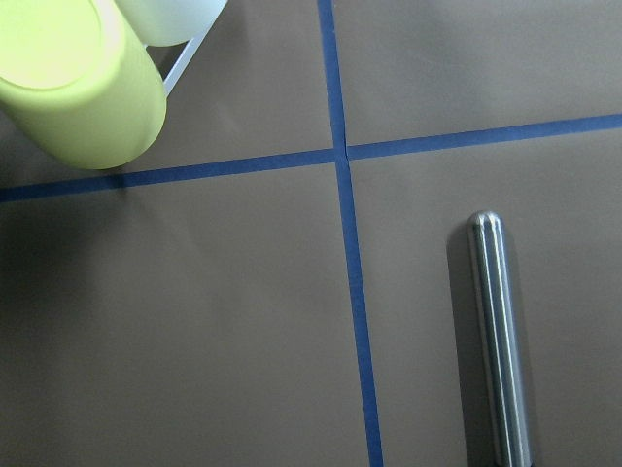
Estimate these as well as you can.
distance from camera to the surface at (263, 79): 12.5 in
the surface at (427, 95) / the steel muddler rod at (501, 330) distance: 6.6 in
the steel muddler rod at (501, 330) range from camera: 12.0 in
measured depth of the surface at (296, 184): 12.6 in
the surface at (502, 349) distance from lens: 12.0 in
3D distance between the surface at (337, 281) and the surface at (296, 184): 2.9 in
